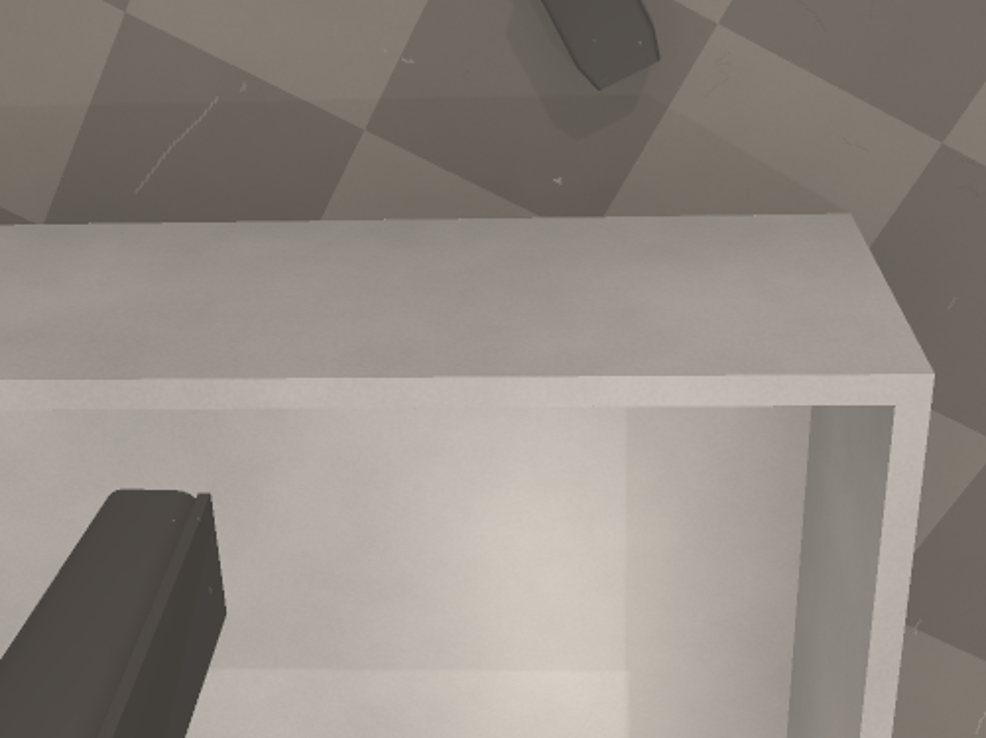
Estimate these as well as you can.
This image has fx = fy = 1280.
the spot at pixel (x=941, y=595) sideways distance from gripper ... Right by 8.3 cm.
gap fingertips the spot at pixel (x=703, y=123) ... 18.0 cm.
the spot at pixel (x=189, y=229) lateral displacement from the fingertips ... Left by 8.7 cm.
the spot at pixel (x=189, y=229) offset from the fingertips along pointing direction ... 17.1 cm.
forward gap from the fingertips along the gripper's pointing direction to the spot at pixel (x=941, y=595) ... 16.9 cm.
Vertical end effector aim correction toward the spot at pixel (x=941, y=595) (wrist cam) ... Down.
